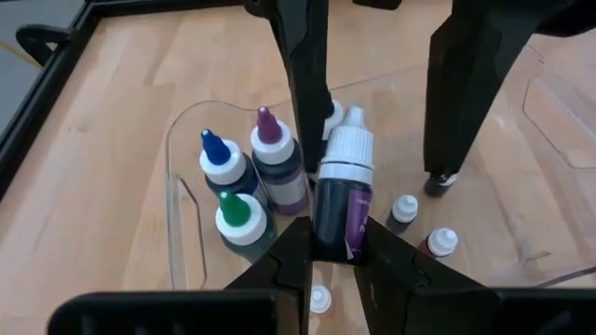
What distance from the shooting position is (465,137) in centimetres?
9.4

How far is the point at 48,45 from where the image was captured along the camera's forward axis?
0.416 meters

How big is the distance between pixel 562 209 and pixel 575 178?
0.119 feet

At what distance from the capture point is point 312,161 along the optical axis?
0.326 ft

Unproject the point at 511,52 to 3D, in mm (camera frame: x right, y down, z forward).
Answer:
(64, -36, 91)

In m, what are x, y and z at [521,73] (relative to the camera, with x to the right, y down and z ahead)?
(0.241, -0.107, 0.326)

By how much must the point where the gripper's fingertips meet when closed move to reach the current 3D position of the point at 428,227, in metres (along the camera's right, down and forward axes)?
(0.098, 0.029, 0.143)

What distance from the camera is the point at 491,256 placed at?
0.773ft

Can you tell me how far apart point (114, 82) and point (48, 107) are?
0.081m

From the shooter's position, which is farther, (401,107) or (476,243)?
(401,107)

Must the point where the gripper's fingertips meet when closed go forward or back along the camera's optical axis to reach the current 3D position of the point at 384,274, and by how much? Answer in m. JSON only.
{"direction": "back", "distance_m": 0.040}

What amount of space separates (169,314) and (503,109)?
1.175 ft

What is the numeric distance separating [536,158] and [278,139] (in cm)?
24.6

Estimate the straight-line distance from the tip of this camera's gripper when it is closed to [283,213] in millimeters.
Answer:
154

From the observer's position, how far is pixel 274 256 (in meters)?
0.073

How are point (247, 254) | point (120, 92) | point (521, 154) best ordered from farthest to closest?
point (120, 92) → point (521, 154) → point (247, 254)

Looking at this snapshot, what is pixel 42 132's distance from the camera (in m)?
0.353

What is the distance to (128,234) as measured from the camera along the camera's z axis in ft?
0.910

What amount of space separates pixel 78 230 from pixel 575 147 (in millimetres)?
472

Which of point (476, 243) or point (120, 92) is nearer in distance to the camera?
point (476, 243)

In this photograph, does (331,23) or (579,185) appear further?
(331,23)

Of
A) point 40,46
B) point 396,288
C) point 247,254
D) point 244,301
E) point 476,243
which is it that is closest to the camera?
point 244,301

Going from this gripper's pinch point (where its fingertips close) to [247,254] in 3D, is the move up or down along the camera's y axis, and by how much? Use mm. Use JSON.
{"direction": "down", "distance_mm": 33}

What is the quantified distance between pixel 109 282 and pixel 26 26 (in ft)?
1.246

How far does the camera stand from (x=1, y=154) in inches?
12.86

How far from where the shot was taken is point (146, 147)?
32.7 centimetres

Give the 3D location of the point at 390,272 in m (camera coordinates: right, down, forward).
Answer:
(0.020, 0.022, 0.066)
